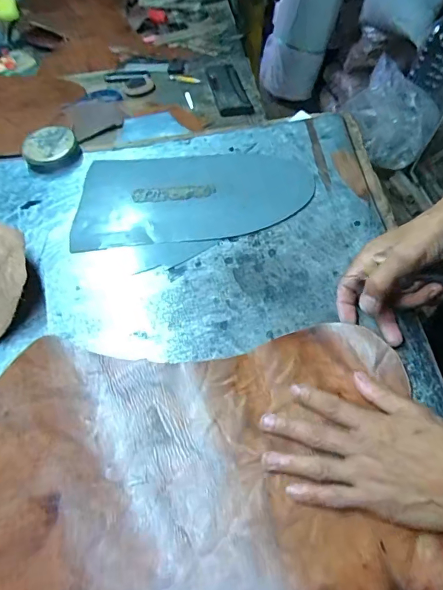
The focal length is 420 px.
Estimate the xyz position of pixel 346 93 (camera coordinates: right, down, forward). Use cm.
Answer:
(57.1, -92.4, 191.8)

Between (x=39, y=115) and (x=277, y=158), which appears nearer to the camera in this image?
(x=277, y=158)

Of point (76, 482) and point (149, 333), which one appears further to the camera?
point (149, 333)

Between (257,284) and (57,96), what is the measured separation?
1.784 feet

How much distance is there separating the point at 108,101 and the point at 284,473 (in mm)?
656

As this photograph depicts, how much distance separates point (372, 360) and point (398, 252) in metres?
0.106

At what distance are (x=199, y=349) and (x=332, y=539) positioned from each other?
0.201 meters

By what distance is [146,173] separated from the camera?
582 mm

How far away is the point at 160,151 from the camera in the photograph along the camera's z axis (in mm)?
608

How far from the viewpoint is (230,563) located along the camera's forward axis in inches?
12.69

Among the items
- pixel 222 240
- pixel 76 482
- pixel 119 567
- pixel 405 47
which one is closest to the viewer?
pixel 119 567

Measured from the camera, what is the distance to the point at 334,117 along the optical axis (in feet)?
1.957

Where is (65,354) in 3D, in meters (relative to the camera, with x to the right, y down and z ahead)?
(-0.160, 0.061, 0.429)

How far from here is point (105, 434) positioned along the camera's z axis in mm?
382

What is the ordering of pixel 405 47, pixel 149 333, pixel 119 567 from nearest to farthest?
pixel 119 567 < pixel 149 333 < pixel 405 47

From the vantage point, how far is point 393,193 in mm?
1732

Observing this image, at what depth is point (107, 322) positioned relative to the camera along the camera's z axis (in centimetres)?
45.1

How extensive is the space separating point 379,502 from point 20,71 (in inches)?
37.11

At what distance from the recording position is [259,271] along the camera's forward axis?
48.1 centimetres

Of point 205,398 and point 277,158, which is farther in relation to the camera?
point 277,158

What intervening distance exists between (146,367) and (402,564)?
0.268 meters

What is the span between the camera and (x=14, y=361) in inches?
16.81

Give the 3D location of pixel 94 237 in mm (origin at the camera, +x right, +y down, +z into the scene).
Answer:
(-159, -72, 526)
